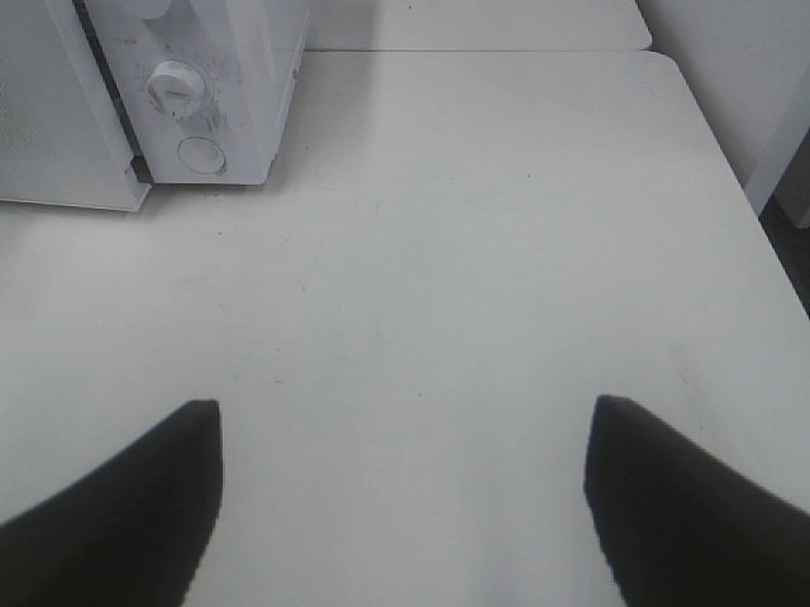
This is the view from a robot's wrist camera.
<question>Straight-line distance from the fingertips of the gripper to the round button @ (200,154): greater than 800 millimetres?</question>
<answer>no</answer>
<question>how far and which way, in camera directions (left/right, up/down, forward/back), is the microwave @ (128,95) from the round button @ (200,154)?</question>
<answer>left: 38 millimetres, then up: 35 millimetres, then back: 39 millimetres</answer>
